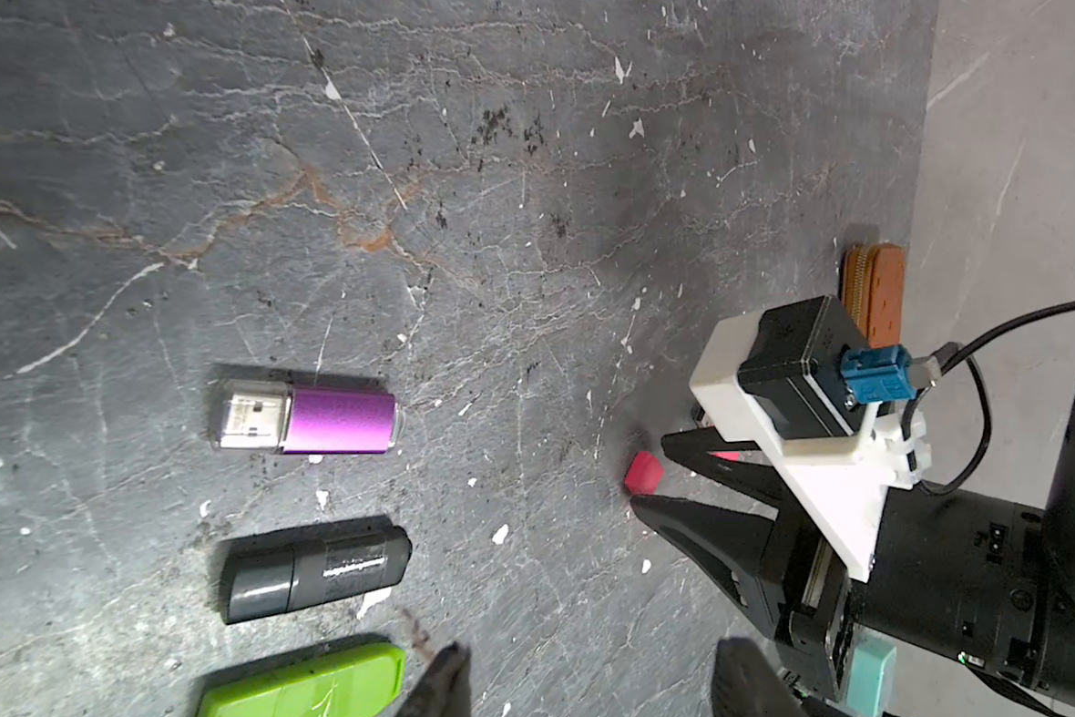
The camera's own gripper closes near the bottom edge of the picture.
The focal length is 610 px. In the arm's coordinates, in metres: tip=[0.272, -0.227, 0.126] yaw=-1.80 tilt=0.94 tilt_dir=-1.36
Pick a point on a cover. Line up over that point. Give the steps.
Cover: at (641, 472)
Where the gripper would land: (272, 504)
Gap right in the image ~ 0.165 m
Gap up in the image ~ -0.032 m, after correcting for the viewing angle (in raw pixels, the point is above the landing spot)
Image right, in the arm's axes = (cos(yaw), sin(yaw)) = (cos(-1.80), sin(-1.80)) = (-0.227, -0.974)
Image up, in the arm's axes = (-sin(yaw), cos(yaw)) = (0.974, -0.227)
Move = gap right * image right + gap up * image up = 0.165 * (-0.227, -0.974) + (-0.032) * (0.974, -0.227) = (-0.069, -0.153) m
New position = tip + move = (0.272, -0.227) + (-0.069, -0.153) = (0.203, -0.380) m
Distance to move = sqrt((-0.069)**2 + (-0.153)**2) = 0.168 m
Lined up before the move (within 0.02 m)? 0.168 >= 0.02, so no
